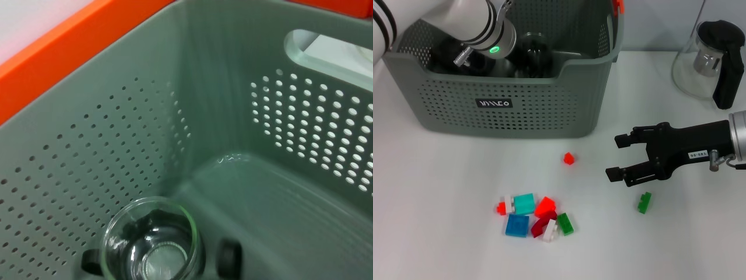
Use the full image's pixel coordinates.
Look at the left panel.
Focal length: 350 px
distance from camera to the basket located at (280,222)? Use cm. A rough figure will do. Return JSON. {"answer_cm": 29}
